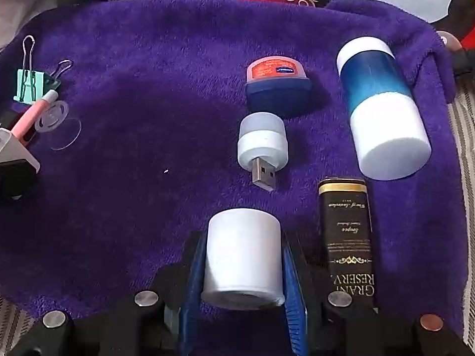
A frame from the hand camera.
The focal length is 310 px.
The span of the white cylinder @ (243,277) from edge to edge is 2.6cm.
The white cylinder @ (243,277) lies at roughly 9.4cm from the camera.
